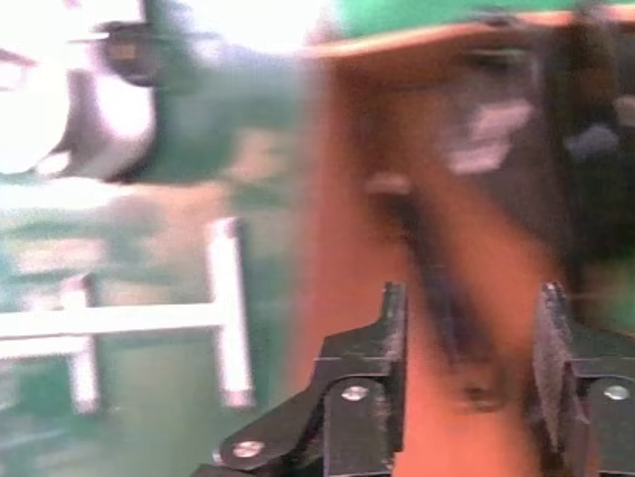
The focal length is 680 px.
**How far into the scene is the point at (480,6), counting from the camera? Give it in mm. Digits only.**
335

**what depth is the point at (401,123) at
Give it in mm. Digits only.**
365

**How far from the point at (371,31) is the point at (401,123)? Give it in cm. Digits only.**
6.3

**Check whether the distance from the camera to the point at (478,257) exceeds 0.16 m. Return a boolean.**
True

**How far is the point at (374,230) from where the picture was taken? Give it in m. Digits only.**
0.370

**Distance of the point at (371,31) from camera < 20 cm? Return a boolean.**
False

